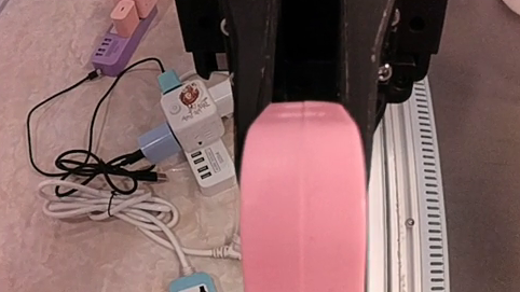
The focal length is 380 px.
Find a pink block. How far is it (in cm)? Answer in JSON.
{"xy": [302, 236], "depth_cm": 5.1}
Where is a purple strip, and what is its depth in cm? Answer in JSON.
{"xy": [118, 42], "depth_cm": 53.3}
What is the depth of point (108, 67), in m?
0.516
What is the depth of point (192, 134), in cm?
42.7
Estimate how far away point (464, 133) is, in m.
0.548
